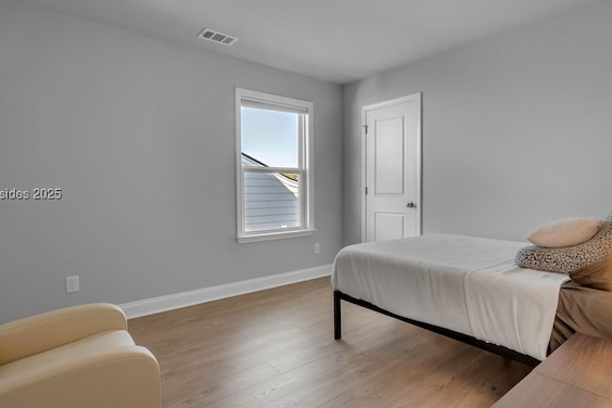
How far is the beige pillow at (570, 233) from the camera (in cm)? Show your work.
Edge pixels: (528, 239), (602, 224)
Physical size ~ 40.3 cm
Apparent size = sqrt((602 - 528)**2 + (239 - 224)**2) = 76 px
Focal length ~ 340 px
Distance from the camera = focal length * physical size / apparent size = 340 * 40.3 / 76 = 180.3 cm
